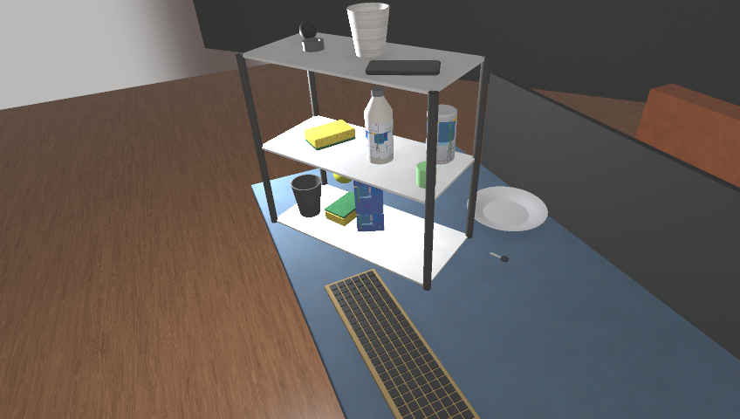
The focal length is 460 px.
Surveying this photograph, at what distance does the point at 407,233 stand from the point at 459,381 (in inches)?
17.80

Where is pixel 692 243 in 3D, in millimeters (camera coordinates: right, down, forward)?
(776, 83, 1096)

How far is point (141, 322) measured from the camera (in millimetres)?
2197

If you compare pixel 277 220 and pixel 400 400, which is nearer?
pixel 400 400

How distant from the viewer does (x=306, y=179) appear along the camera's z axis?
131.1 cm

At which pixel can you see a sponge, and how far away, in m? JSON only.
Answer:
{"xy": [342, 209], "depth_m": 1.270}

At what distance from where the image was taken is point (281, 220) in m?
1.30

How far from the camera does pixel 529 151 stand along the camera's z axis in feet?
5.11

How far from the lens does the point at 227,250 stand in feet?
8.56

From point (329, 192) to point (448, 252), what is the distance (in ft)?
1.46

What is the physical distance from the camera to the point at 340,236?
122.7cm

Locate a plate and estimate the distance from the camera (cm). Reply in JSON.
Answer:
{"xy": [509, 209], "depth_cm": 129.7}

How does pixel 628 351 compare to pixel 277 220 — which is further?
pixel 277 220

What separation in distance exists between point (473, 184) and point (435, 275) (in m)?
0.24

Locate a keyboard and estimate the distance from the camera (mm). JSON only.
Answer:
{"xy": [396, 352], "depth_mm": 901}

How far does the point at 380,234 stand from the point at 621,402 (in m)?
0.65

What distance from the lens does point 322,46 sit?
103.0cm

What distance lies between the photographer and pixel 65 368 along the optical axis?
2.00m

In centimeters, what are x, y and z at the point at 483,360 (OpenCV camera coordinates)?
(22.4, 29.6, 89.7)

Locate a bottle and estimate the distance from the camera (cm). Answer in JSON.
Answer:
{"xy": [379, 128], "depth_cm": 101.4}

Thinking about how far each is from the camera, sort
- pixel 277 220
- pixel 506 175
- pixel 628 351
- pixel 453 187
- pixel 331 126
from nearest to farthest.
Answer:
1. pixel 628 351
2. pixel 331 126
3. pixel 277 220
4. pixel 453 187
5. pixel 506 175
